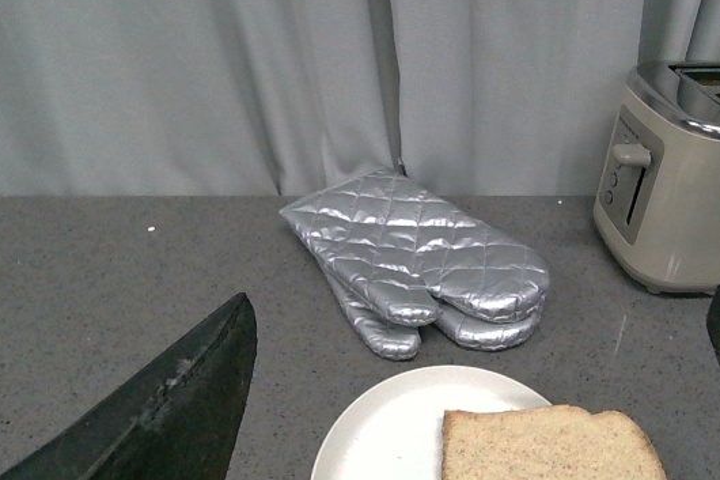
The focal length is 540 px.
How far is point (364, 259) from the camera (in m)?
0.509
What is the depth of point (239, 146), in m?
0.633
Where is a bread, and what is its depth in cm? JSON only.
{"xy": [563, 464], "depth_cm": 35.0}
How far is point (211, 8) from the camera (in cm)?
54.7
